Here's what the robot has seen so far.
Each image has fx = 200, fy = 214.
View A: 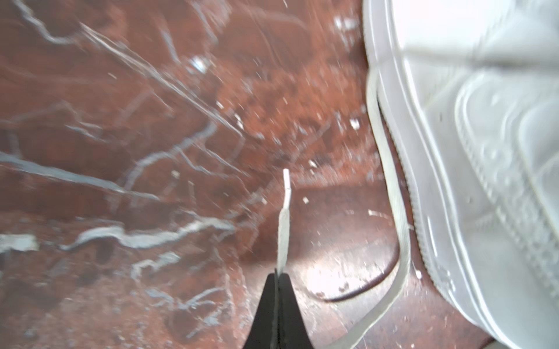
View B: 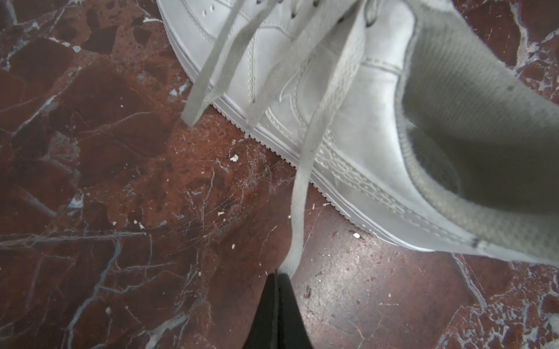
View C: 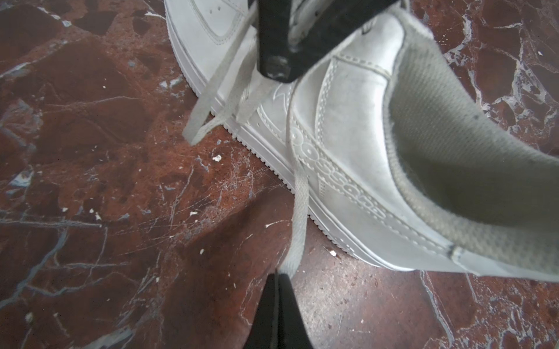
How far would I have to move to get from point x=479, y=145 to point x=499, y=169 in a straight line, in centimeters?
approximately 1.3 centimeters
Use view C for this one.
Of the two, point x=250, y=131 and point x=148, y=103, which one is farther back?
point x=148, y=103
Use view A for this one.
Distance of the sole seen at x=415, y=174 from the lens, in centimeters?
approximately 13.5 centimeters
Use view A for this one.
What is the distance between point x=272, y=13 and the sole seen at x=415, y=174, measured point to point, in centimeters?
approximately 15.2 centimeters
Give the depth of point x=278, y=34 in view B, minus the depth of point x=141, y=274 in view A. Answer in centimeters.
-4.6 centimeters
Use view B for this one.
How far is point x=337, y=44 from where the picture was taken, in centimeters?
approximately 7.7 centimeters
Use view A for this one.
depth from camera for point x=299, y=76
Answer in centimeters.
approximately 14.8 centimeters
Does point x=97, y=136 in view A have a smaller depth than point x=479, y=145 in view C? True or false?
false
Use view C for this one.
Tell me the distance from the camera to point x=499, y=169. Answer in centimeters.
approximately 9.0 centimeters
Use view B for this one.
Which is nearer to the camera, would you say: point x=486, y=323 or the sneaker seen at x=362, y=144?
the sneaker seen at x=362, y=144
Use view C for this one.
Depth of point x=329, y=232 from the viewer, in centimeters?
approximately 14.3 centimeters
